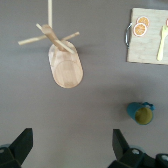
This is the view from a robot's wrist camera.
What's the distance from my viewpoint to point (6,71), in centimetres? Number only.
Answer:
62.0
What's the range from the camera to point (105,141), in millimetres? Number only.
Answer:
675
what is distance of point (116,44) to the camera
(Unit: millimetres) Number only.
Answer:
633
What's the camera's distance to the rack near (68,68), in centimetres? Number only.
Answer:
62.2
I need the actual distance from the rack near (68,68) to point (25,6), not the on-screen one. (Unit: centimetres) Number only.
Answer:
33.5
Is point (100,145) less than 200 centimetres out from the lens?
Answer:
Yes.
